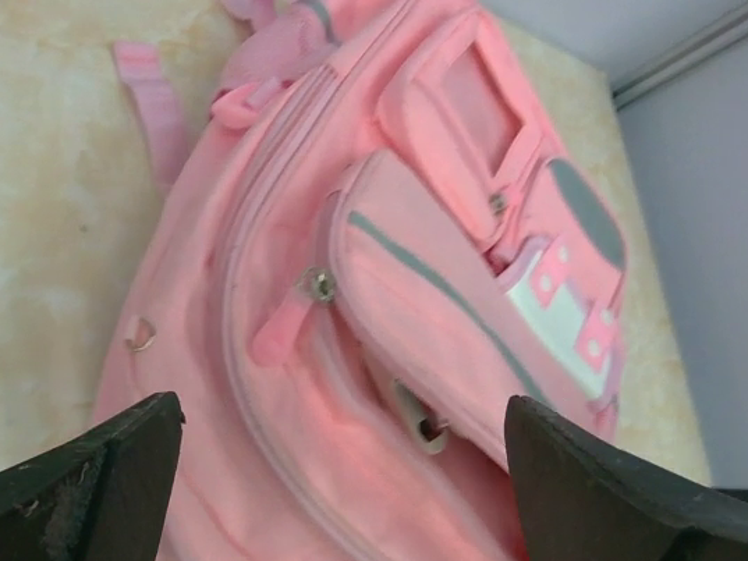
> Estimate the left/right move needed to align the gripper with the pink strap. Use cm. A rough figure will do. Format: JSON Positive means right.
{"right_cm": -11}
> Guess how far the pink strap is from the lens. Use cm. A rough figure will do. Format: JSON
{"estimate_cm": 36}
